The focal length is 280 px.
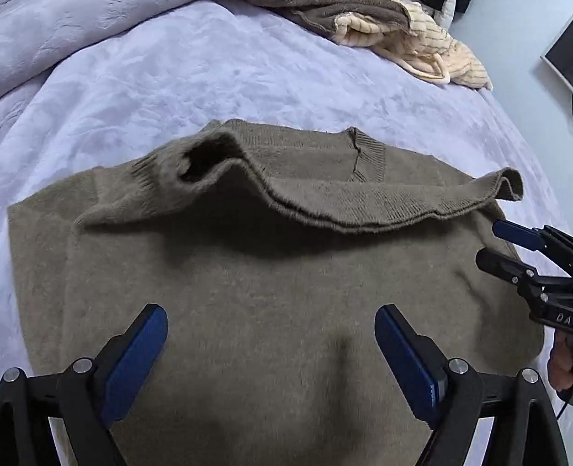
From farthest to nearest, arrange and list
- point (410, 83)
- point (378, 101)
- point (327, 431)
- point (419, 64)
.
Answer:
point (419, 64) → point (410, 83) → point (378, 101) → point (327, 431)

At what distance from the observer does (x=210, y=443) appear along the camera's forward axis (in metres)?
0.109

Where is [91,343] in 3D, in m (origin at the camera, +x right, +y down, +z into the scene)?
(-0.097, 0.056, 0.109)

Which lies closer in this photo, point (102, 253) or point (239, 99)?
point (102, 253)

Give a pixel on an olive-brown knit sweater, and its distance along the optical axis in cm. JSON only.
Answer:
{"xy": [268, 292], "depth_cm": 15.8}

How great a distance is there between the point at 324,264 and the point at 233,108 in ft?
0.490

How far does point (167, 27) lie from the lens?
27.1 centimetres

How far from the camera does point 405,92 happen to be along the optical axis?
0.339 metres

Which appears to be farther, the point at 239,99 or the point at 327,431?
the point at 239,99

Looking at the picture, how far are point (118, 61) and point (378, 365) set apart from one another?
1.133 feet

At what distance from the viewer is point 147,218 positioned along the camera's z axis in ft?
0.480

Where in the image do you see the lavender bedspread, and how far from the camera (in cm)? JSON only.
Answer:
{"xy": [186, 68], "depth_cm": 22.9}

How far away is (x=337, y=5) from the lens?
1.116 ft

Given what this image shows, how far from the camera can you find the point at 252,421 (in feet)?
0.397

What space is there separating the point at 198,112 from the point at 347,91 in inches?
7.40

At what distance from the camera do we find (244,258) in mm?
163

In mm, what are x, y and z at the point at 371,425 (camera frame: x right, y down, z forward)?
(53, 114, 135)

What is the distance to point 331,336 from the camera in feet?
0.517

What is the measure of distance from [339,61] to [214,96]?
0.217m
